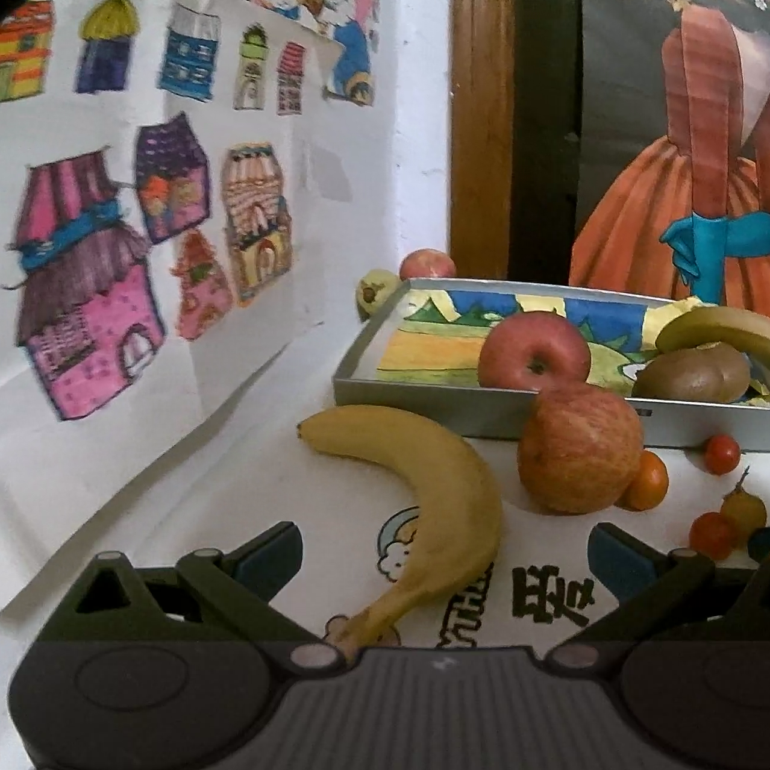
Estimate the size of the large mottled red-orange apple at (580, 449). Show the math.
Real size ≈ 6.2 cm
Endpoints: (558, 512), (602, 388)
Apparent size = √((602 - 558)² + (512 - 388)²) = 132 px
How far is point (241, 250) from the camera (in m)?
0.241
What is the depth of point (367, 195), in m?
0.435
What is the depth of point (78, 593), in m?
0.063
